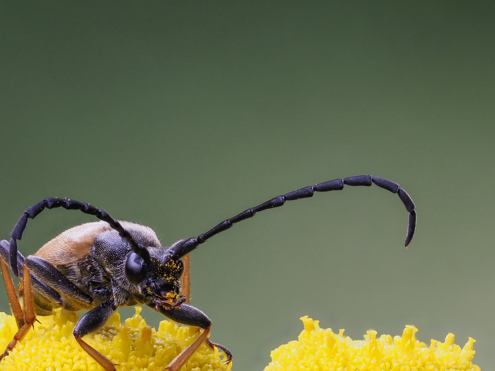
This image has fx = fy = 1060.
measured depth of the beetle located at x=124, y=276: 4 centimetres
